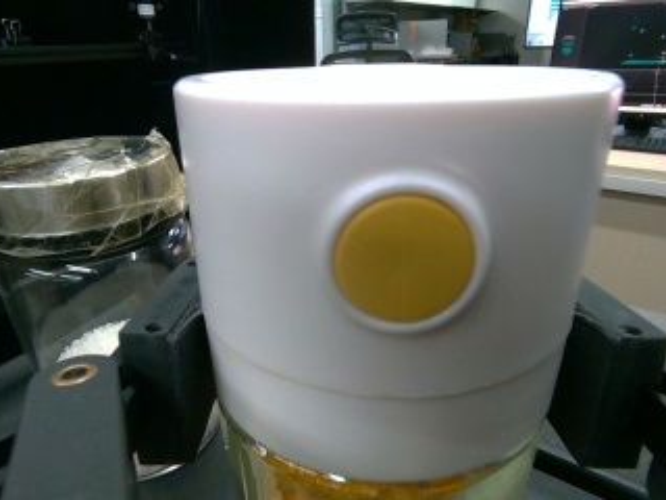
### If I'm looking through this camera, how far away is pixel 32,65?
0.99 m

### From this vantage point, how far off is pixel 652,286?
1.34 m

### Who is nearer to the camera, pixel 78,51 or pixel 538,32?
pixel 78,51

### camera to pixel 648,155 distance pls
1.38 m

